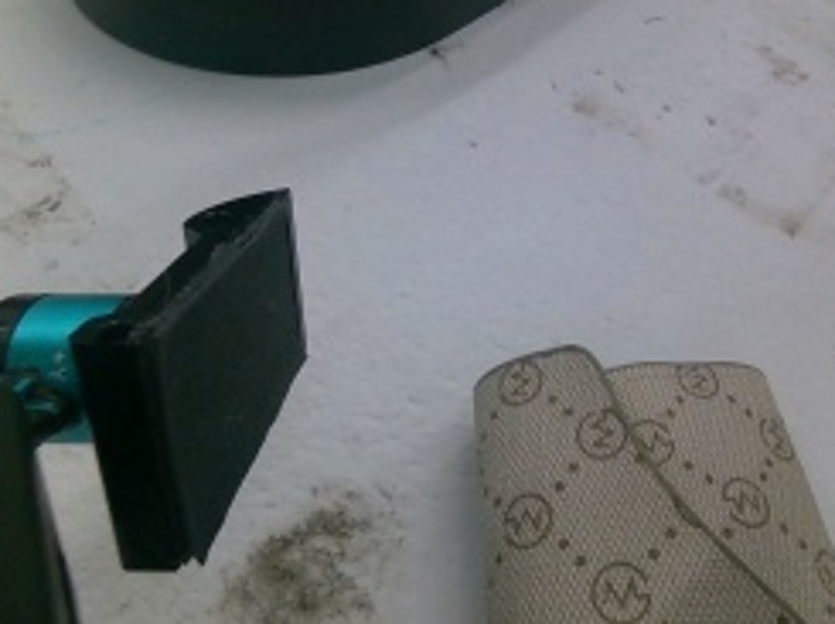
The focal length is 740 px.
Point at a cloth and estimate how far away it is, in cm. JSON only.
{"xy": [659, 509], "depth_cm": 11.5}
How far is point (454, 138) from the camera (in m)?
0.214
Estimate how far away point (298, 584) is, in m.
0.130
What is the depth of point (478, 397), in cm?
14.0
